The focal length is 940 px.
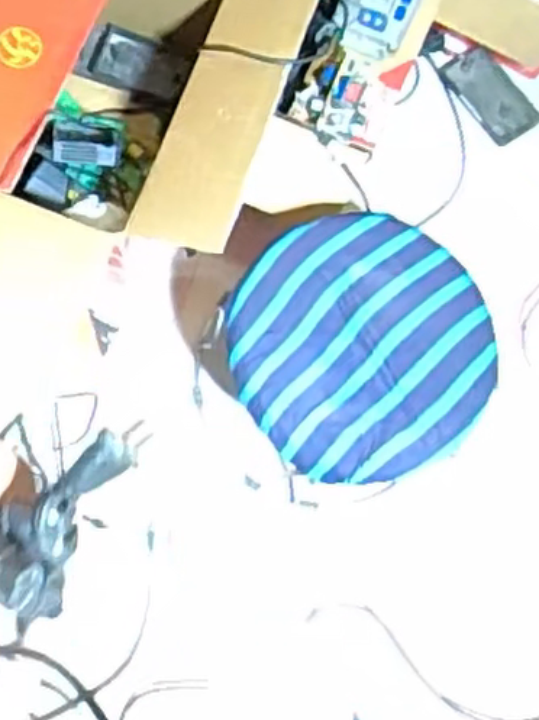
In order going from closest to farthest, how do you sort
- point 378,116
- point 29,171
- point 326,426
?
point 326,426 → point 378,116 → point 29,171

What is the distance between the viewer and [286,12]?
1.05 metres

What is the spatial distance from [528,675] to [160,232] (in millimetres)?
726

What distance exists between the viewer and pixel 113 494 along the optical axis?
4.214 ft

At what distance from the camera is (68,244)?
3.542ft

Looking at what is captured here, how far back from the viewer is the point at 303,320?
1.02m

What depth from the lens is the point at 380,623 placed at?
125.4 centimetres

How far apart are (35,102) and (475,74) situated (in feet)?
2.27

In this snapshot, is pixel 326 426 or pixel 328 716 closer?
pixel 326 426

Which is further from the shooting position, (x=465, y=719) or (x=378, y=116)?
(x=465, y=719)

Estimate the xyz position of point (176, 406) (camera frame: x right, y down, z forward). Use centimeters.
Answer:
(-13.1, 6.2, 132.5)

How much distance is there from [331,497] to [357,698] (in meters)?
0.24

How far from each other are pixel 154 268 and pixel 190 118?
27.8cm

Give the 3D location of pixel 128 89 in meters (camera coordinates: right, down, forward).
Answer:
(-0.211, -0.405, 1.355)

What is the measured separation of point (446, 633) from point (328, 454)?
390 millimetres

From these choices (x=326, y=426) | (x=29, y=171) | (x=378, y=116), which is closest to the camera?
(x=326, y=426)

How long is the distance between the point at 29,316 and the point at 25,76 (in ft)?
0.97

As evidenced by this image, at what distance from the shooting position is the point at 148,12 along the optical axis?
127.7 cm

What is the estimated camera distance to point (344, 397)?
1012 mm

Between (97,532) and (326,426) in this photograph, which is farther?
(97,532)

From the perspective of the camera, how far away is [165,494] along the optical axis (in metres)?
1.31

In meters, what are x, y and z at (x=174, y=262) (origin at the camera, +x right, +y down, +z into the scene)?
(-0.135, -0.138, 1.326)

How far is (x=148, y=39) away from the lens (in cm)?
132.6
